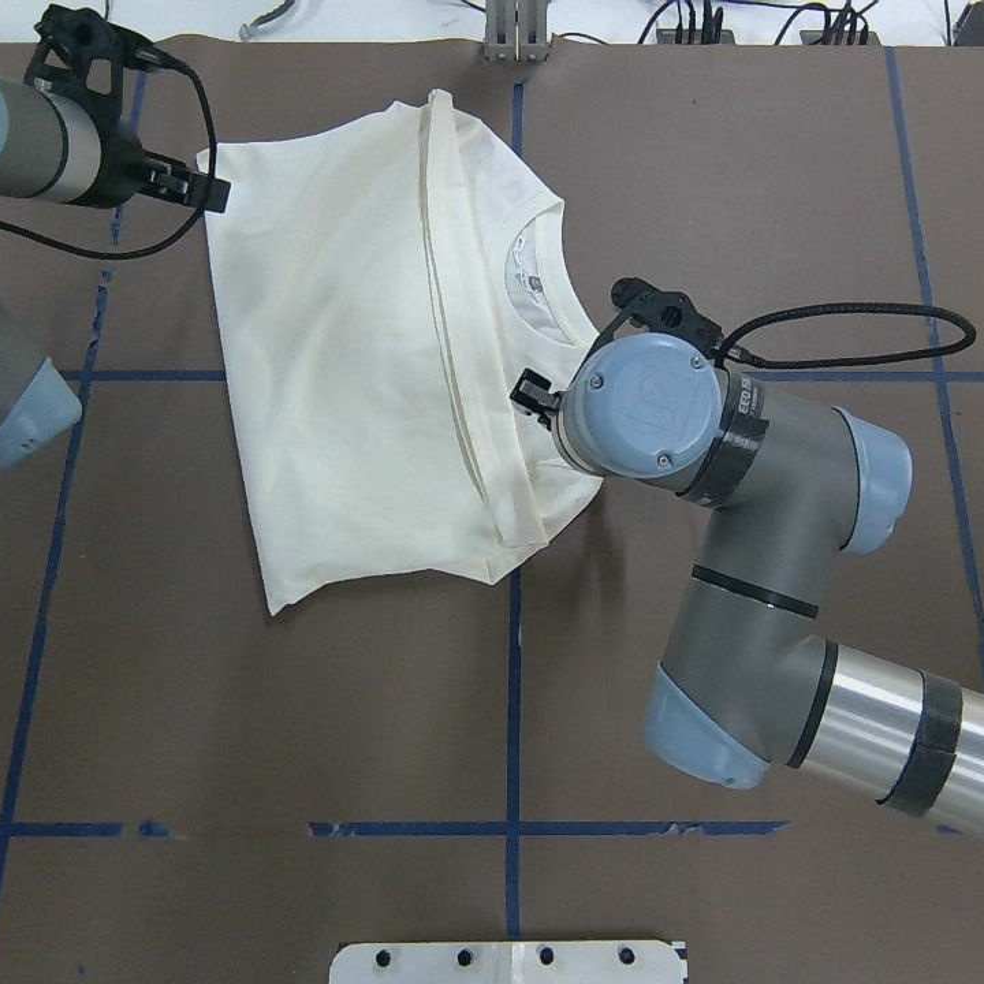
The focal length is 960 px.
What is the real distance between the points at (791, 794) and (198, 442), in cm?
59.7
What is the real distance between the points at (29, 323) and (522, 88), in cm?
55.2
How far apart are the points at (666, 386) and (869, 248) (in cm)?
56.0
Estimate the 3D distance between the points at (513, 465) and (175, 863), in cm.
41.7
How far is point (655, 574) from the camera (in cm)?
83.1
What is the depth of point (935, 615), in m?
0.82
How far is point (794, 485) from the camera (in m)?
0.53
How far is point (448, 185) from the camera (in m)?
0.95
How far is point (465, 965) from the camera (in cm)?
70.7
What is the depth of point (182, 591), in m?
0.82
